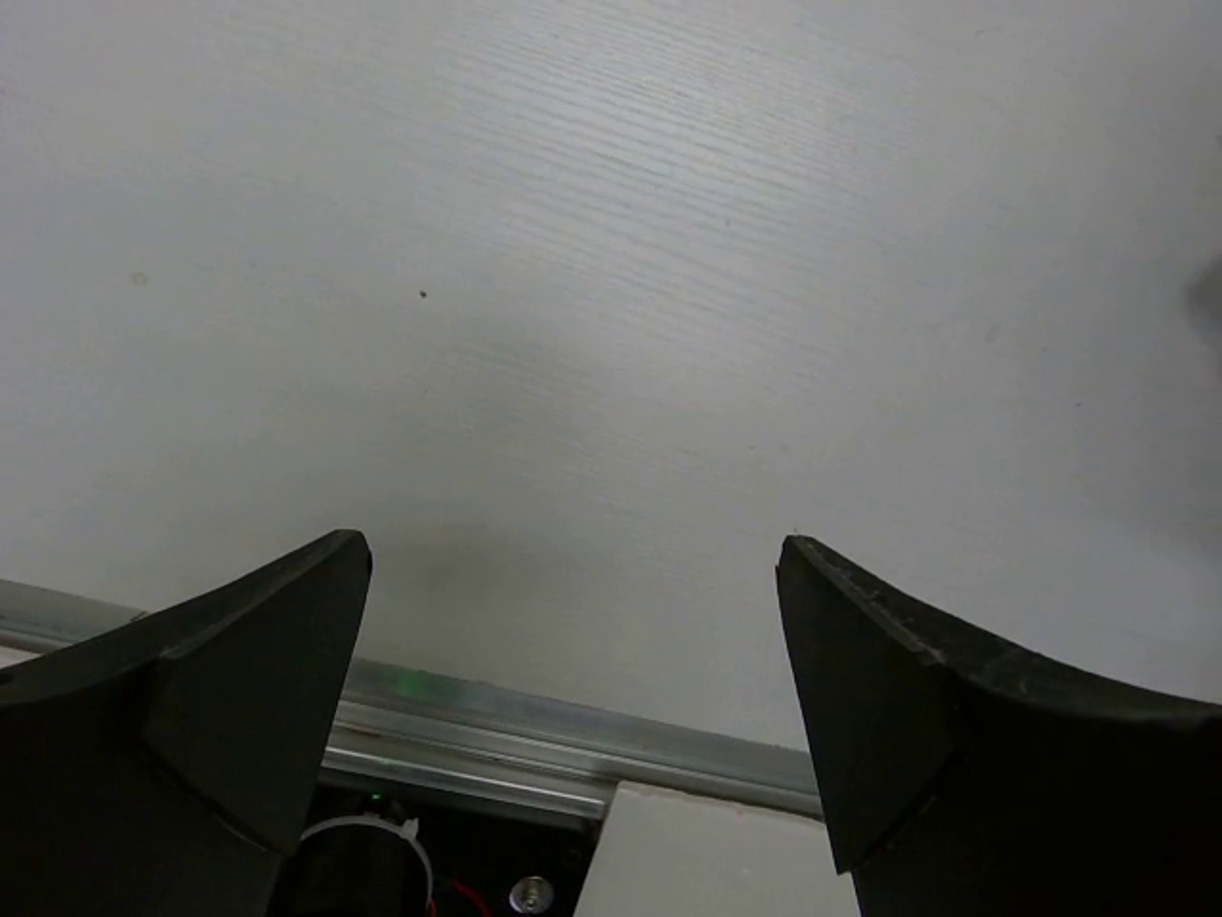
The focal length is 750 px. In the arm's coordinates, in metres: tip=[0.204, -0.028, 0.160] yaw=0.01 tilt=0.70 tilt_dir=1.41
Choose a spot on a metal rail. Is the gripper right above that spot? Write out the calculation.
Metal rail: pixel (495, 719)
Spot straight below the gripper: (532, 434)
Error right in the image ≈ -0.018 m
Error up in the image ≈ -0.128 m
Image right, in the arm's axes = (cos(yaw), sin(yaw)) = (cos(0.01), sin(0.01)) = (1.000, 0.010)
Image up, in the arm's axes = (-sin(yaw), cos(yaw)) = (-0.010, 1.000)
Move = error right × image right + error up × image up = -0.018 × (1.000, 0.010) + (-0.128) × (-0.010, 1.000) = (-0.017, -0.128) m
Target = tip + move = (0.204, -0.028) + (-0.017, -0.128) = (0.187, -0.156) m
Distance to move = √((-0.017)² + (-0.128)²) = 0.129 m
Lined up (within 0.02 m)? 0.129 ≥ 0.02, so no
